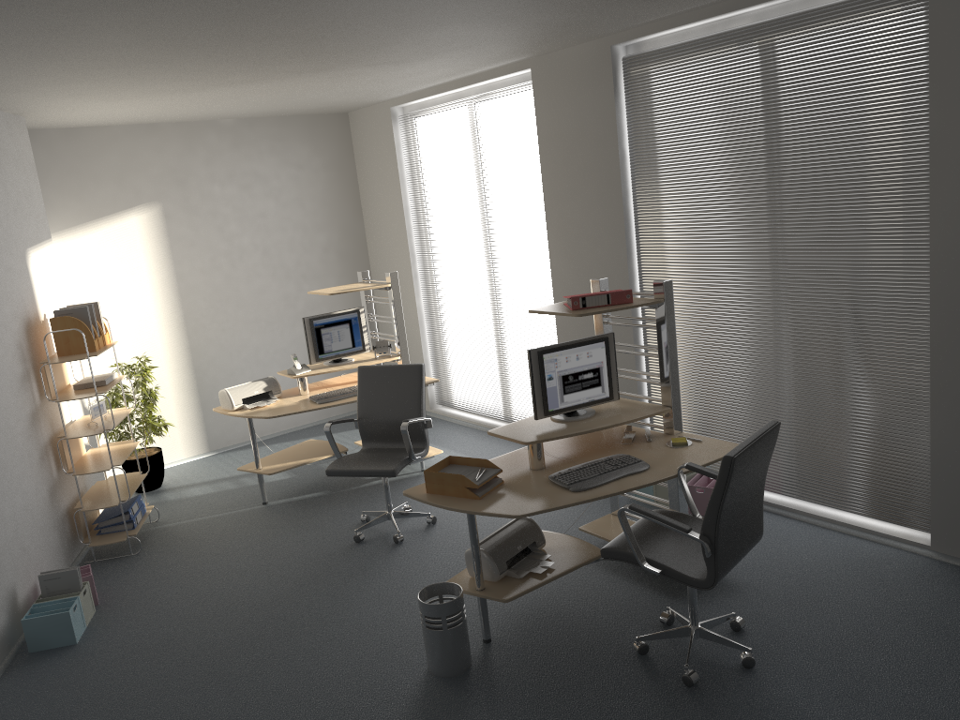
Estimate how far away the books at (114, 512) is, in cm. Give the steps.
Edge pixels: (96, 528), (145, 504)
Real size ≈ 38.6 cm
Size in pixels = √((145 − 96)² + (528 − 504)²) = 55 px
Focal length ≈ 830 px
Distance = focal length × real size / size in pixels = 830 × 38.6 / 55 = 582.5 cm
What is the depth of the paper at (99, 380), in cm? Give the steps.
Edge pixels: (73, 386), (115, 377)
Real size ≈ 29.8 cm
Size in pixels = √((115 − 73)² + (386 − 377)²) = 43 px
Distance = focal length × real size / size in pixels = 830 × 29.8 / 43 = 575.2 cm
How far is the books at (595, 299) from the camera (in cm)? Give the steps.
Edge pixels: (565, 304), (633, 295)
Real size ≈ 36.2 cm
Size in pixels = √((633 − 565)² + (304 − 295)²) = 69 px
Distance = focal length × real size / size in pixels = 830 × 36.2 / 69 = 435.4 cm
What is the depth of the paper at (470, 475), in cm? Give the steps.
Edge pixels: (439, 471), (496, 476)
Real size ≈ 28.2 cm
Size in pixels = √((496 − 439)² + (476 − 471)²) = 57 px
Distance = focal length × real size / size in pixels = 830 × 28.2 / 57 = 410.6 cm
